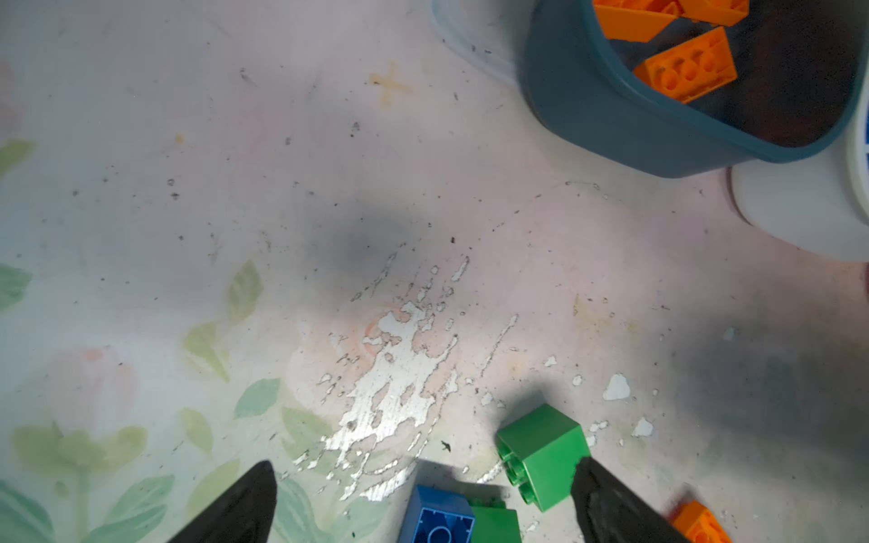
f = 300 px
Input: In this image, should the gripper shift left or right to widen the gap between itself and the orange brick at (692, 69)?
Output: left
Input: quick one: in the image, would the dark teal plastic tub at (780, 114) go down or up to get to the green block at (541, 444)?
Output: down
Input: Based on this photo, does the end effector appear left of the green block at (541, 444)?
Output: Yes
